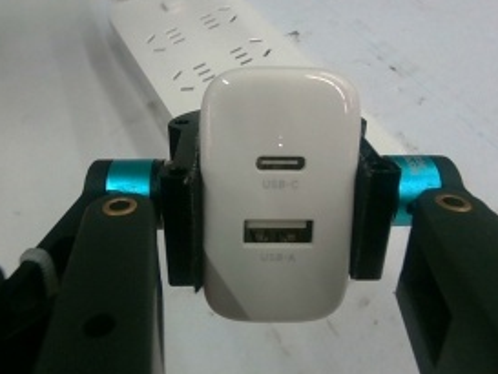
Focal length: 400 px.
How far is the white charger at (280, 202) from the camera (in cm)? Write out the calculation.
Actual size ≈ 5.8 cm
Edge pixels: (280, 68), (280, 322)
Size in the image = 322 - 68 = 254 px
Distance from the camera = focal length * actual size / size in the image = 400 * 5.8 / 254 = 9.1 cm
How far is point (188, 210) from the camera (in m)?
0.084
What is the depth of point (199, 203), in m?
0.089
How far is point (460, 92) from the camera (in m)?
0.245
